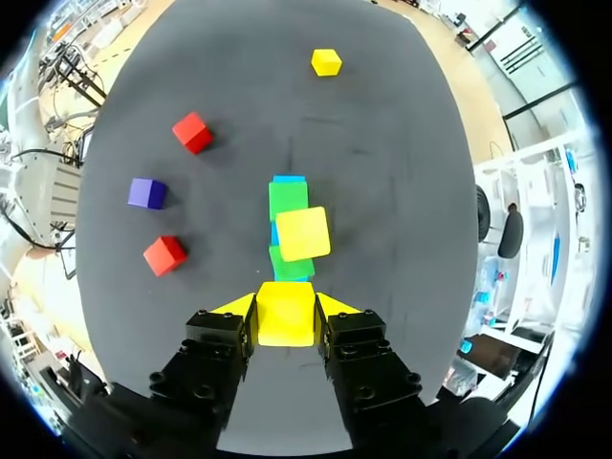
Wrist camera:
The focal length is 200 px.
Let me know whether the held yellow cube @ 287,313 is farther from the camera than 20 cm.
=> Nope
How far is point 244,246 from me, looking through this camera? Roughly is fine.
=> 21 cm
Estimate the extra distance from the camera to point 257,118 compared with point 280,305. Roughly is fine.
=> 12 cm
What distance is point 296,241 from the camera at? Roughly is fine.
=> 12 cm
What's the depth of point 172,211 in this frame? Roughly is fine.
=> 20 cm
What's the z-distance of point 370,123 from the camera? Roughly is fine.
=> 23 cm
